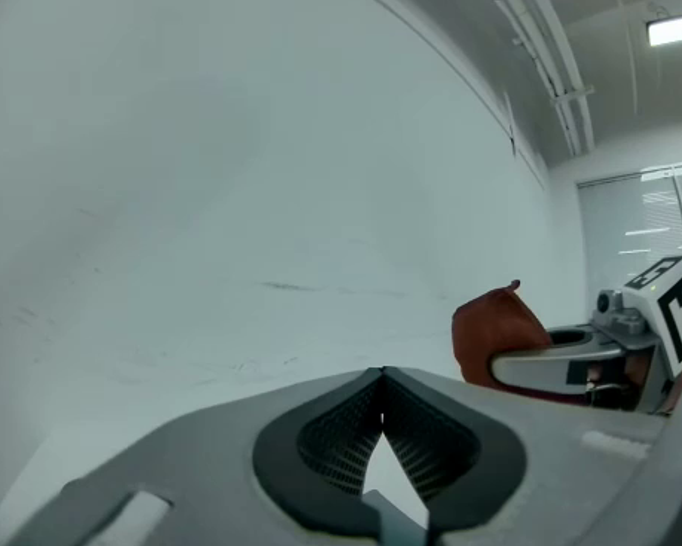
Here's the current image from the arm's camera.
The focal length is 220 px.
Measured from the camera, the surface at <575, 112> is 1138mm away.
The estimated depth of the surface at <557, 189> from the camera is 1710mm.
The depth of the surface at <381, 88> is 540mm.
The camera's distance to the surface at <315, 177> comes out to 443mm.
